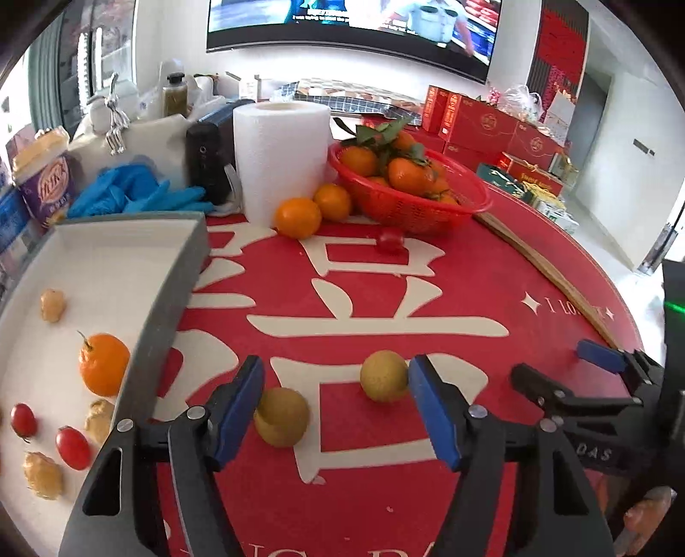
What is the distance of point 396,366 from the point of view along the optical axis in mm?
119

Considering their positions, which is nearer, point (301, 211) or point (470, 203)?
point (301, 211)

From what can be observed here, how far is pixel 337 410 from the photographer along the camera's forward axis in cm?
12.5

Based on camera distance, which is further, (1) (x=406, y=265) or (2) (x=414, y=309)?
(1) (x=406, y=265)

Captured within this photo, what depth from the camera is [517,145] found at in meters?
1.06

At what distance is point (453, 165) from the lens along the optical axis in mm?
266

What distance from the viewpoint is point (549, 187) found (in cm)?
111.2

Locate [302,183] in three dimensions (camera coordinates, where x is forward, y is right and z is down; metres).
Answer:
(0.200, -0.027, -0.088)

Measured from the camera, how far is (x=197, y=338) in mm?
141

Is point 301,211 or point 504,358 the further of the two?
point 301,211

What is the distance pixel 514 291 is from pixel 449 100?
1368mm

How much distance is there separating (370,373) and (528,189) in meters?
1.38

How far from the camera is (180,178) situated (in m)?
0.20

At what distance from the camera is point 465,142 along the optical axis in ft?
3.59

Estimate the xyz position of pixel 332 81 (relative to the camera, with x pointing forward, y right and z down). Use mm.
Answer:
(1260, -21, -1322)

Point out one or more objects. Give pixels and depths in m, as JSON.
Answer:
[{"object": "paper roll", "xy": [281, 154], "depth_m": 0.173}, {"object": "cherry tomato", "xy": [391, 240], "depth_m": 0.200}]

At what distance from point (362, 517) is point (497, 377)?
0.12 metres

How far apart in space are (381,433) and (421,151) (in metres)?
0.23
